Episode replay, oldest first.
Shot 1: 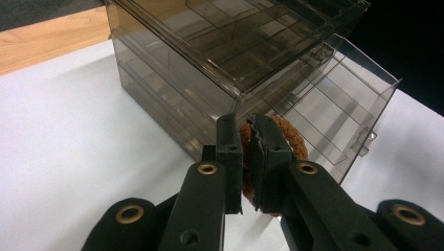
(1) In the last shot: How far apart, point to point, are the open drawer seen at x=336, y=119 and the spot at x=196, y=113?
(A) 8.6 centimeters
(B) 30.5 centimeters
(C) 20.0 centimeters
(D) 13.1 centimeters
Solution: C
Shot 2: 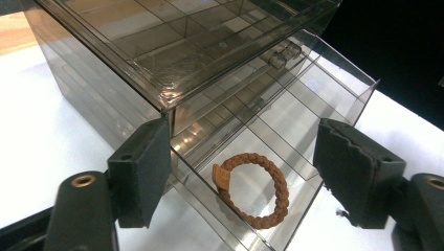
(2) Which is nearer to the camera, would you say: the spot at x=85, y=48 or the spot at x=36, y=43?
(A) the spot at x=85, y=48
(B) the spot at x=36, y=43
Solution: A
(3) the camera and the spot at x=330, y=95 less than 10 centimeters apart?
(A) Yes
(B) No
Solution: B
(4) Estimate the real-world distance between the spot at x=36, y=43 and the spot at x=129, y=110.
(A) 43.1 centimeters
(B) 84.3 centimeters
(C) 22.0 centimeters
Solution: C
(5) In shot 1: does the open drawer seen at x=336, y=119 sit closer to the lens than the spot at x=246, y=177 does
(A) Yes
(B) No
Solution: B
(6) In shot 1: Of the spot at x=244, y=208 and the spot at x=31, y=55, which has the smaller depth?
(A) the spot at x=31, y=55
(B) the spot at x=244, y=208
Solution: B
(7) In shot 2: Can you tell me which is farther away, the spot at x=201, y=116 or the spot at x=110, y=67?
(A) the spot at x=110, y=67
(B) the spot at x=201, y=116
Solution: B
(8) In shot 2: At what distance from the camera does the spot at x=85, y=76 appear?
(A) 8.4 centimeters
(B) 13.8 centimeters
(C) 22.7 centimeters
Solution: B
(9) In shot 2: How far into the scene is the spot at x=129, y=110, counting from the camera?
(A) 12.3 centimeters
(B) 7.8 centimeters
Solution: A
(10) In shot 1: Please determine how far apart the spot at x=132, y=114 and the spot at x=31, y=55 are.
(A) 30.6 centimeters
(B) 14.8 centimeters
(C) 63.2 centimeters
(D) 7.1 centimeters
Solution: B
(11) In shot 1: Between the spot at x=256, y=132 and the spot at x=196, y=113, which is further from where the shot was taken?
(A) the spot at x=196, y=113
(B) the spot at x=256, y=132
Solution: A
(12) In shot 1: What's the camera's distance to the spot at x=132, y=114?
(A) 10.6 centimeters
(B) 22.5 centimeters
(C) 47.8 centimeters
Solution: B
